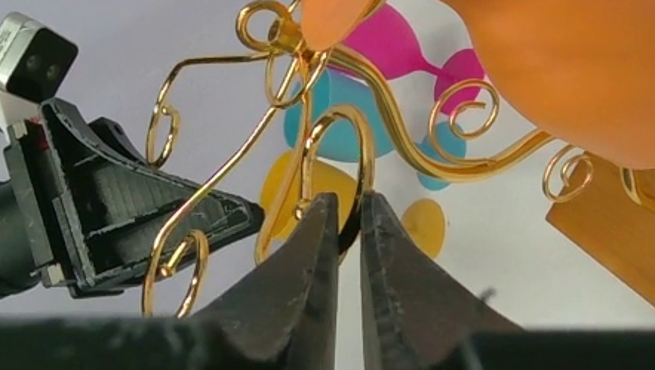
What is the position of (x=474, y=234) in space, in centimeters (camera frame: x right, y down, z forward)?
(13.9, 4.6, 60.2)

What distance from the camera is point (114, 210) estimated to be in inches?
13.21

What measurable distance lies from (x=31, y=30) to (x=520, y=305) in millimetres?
414

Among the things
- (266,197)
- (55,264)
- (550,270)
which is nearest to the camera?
(55,264)

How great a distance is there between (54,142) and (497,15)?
231 millimetres

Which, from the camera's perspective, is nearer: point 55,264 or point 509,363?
point 509,363

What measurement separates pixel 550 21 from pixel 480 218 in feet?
1.22

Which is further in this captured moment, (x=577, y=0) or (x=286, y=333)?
(x=577, y=0)

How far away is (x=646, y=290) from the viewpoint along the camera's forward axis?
0.42 m

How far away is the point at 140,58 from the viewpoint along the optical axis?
806 mm

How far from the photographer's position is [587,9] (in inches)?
9.61

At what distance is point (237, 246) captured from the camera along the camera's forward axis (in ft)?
2.85

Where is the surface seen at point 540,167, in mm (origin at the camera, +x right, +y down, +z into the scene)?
(187, -15, 555)

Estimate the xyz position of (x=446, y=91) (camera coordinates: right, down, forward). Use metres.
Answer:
(0.122, -0.097, 0.644)

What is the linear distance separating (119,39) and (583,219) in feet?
1.93

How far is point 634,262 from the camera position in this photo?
435 mm

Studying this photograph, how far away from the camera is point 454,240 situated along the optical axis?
0.62 meters

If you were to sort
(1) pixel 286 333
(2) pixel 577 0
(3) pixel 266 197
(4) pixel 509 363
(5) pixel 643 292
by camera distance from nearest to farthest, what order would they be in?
(4) pixel 509 363
(1) pixel 286 333
(2) pixel 577 0
(5) pixel 643 292
(3) pixel 266 197

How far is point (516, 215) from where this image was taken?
564 mm

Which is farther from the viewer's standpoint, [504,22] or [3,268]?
[3,268]

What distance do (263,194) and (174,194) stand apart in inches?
11.43

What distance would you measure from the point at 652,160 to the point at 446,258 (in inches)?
13.80

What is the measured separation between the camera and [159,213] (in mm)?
333
